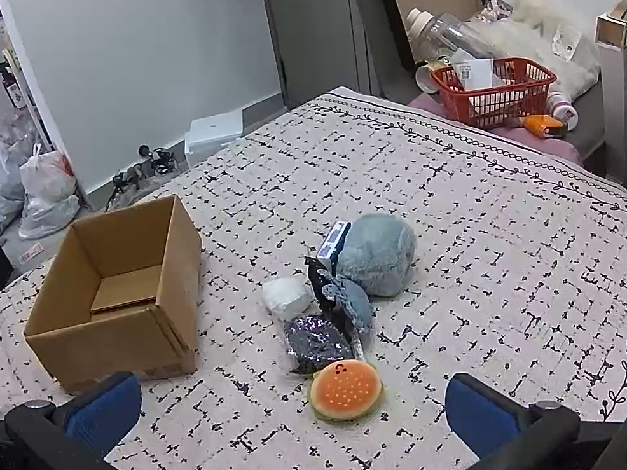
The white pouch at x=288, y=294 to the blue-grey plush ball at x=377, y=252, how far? Approx. 10.2 centimeters.
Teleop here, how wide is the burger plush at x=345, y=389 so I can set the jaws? Approx. 6.2 centimeters.
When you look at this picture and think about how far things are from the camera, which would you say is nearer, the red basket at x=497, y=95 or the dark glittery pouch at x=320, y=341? The dark glittery pouch.
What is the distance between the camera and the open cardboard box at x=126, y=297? Approx. 56.8 centimeters.
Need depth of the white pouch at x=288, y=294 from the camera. Approx. 48.6 centimeters.
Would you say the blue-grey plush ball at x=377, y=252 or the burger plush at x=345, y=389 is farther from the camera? The blue-grey plush ball.
